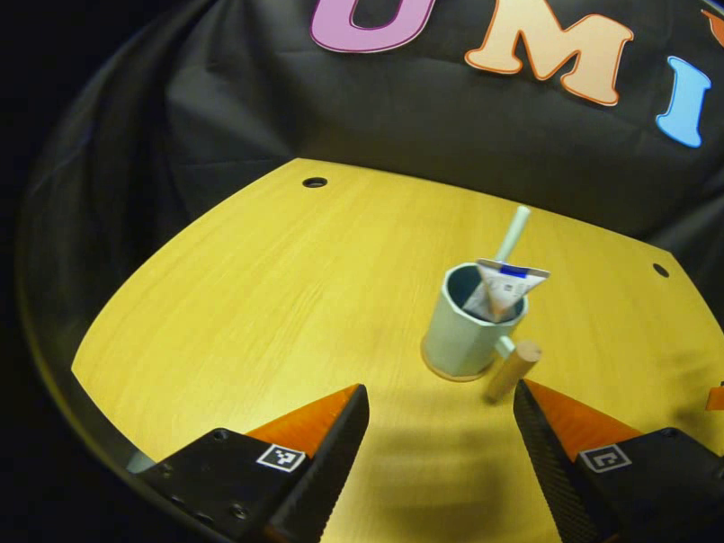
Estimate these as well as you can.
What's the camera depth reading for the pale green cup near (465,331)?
Approximately 8.4 inches
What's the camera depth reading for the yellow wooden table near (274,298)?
Approximately 13.9 inches
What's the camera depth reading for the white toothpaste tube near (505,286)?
Approximately 6.5 inches
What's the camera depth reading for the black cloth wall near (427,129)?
Approximately 21.2 inches
